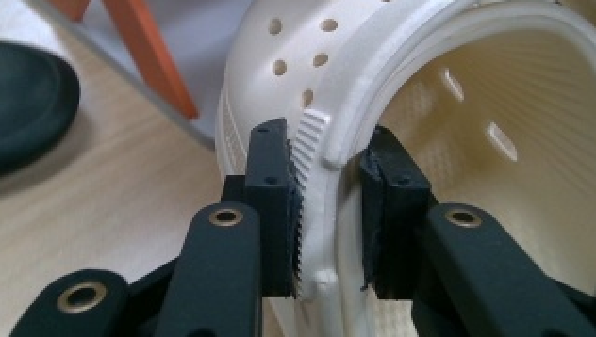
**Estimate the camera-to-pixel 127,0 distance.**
Approximately 0.192 metres.

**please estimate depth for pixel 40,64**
0.207 metres, roughly.

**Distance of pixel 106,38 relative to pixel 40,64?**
That's roughly 0.049 metres.

